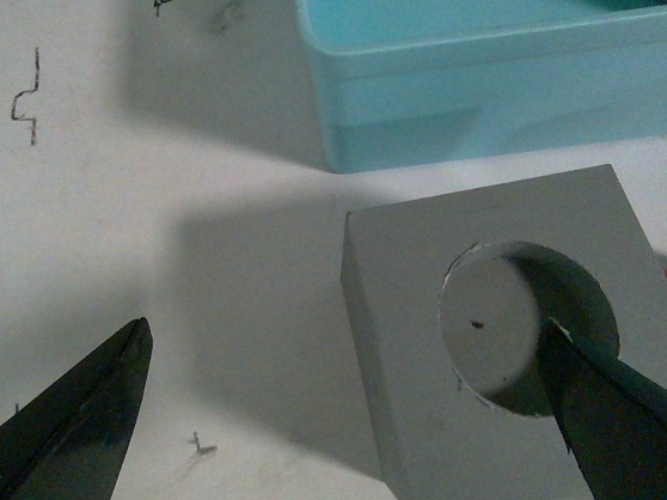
**If the goal is to get the box at <484, 96> nearer the photo's vertical midline, should I tap its right or left side?**
right

**Suppose the planner mirrors the frame horizontally. Which side, left or right, holds the box at <484, 96>?**
left

